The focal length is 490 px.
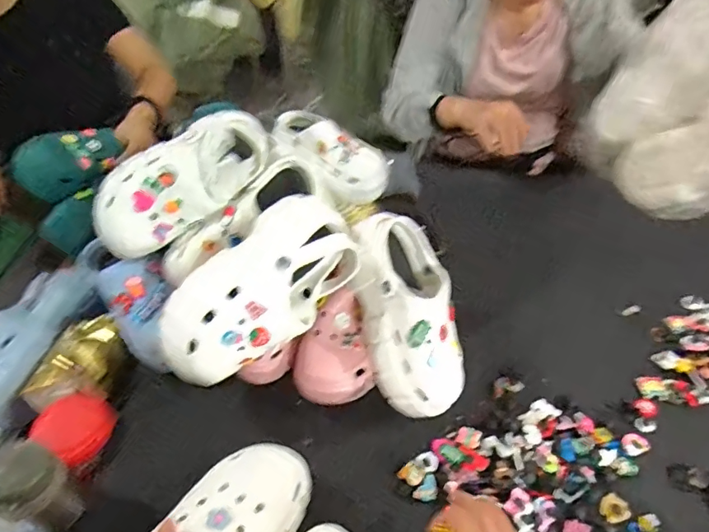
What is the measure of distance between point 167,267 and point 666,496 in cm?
67.5

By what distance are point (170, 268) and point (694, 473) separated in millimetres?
697

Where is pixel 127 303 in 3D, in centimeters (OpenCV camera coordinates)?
(-30.1, 5.0, 64.7)

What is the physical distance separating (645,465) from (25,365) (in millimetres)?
821

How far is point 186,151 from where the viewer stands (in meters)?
0.61

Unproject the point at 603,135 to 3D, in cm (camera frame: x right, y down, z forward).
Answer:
(38.3, -20.1, 74.4)

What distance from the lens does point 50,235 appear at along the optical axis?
0.82 m

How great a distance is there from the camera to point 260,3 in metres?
2.31

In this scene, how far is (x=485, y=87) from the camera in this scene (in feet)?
3.26

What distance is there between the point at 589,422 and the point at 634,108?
17.27 inches

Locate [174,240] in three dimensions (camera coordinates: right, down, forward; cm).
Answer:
(-23.7, -3.4, 64.4)

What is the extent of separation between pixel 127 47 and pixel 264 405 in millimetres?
768

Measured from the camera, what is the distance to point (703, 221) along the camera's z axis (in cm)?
87.5

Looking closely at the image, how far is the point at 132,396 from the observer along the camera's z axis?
0.64m

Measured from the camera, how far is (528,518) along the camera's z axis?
1.741 ft

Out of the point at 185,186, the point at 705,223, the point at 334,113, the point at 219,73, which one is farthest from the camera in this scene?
the point at 219,73

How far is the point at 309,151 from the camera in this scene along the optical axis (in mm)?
861

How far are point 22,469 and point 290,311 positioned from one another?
303mm

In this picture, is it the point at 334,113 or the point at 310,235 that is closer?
the point at 310,235

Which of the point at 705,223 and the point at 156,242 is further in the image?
the point at 705,223

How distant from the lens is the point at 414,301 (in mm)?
571

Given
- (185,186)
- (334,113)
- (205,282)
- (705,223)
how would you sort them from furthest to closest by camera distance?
(334,113)
(705,223)
(185,186)
(205,282)

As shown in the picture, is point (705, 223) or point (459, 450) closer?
point (459, 450)
